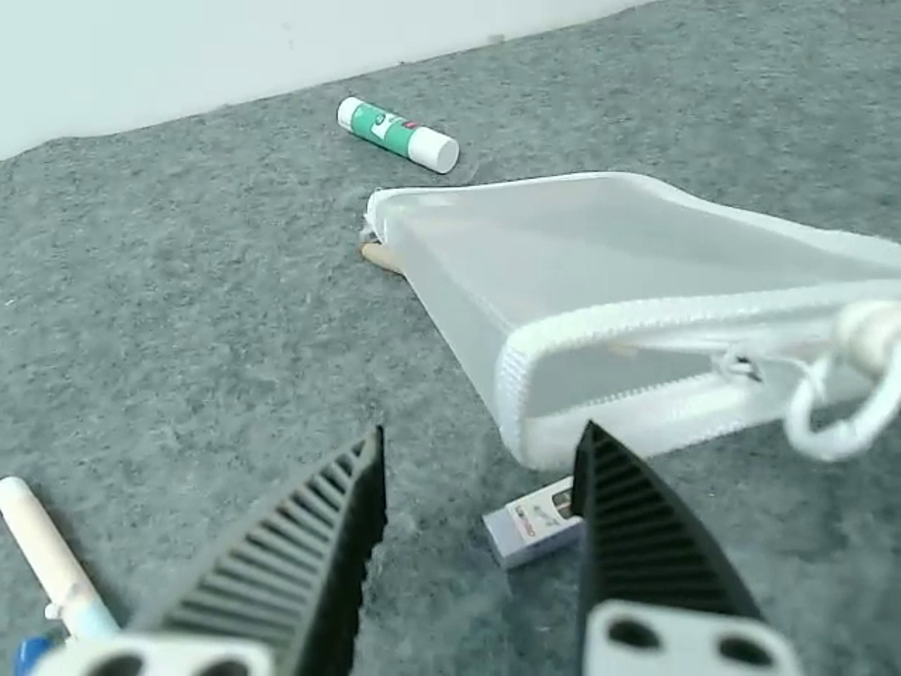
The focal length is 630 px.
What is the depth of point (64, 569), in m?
0.222
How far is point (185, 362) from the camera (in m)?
0.282
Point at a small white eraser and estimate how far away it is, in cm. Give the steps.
Location: (532, 526)
Edges: (525, 496), (549, 551)
Apparent span = √((549 − 525)² + (551 − 496)²) = 60 px
Actual span ≈ 1.9 cm
Distance = focal length × actual span ÷ apparent span = 630 × 1.9 ÷ 60 = 19.9 cm
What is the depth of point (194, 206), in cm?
34.2
